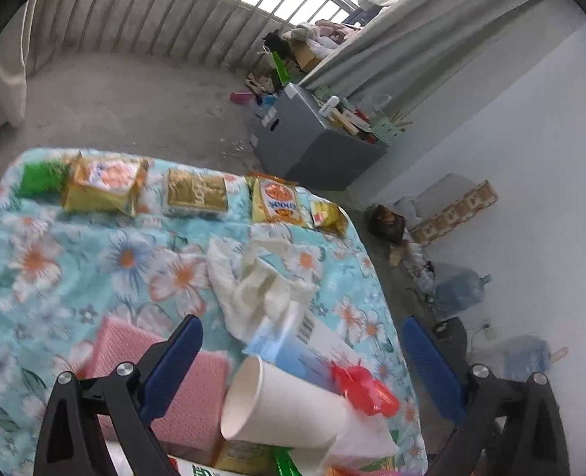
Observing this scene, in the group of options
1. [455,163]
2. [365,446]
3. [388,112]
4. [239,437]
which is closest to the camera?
[239,437]

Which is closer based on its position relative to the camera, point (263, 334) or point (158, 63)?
point (263, 334)

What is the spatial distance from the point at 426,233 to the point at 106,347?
1.826 m

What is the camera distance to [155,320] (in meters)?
0.183

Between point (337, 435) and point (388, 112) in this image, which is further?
point (388, 112)

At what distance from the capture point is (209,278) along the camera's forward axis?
236 millimetres

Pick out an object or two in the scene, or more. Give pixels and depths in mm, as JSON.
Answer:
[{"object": "tipped paper cup", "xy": [287, 406], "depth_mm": 137}]

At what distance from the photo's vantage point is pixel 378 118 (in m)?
1.129

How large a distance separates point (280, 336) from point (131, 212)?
193mm

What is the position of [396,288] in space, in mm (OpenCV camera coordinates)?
(612, 295, 1352)

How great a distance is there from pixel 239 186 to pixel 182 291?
183 millimetres

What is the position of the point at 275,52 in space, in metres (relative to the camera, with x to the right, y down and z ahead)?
(-0.109, -1.086, 1.147)

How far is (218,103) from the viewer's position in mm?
1325

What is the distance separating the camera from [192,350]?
0.092m

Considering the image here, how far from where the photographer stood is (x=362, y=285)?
37.1cm

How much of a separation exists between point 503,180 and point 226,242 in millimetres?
1839

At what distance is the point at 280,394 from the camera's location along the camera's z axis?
0.140 meters

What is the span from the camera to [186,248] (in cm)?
23.7
